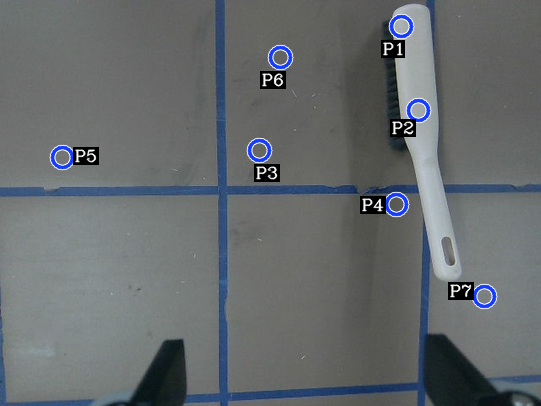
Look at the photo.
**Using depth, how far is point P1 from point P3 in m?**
approximately 0.190 metres

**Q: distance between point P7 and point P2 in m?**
approximately 0.246 metres

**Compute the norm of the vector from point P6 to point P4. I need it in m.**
approximately 0.210 metres

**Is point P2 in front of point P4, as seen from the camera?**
yes

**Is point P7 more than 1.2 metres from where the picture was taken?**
no

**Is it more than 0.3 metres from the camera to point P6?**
yes

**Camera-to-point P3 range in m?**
approximately 0.434 metres

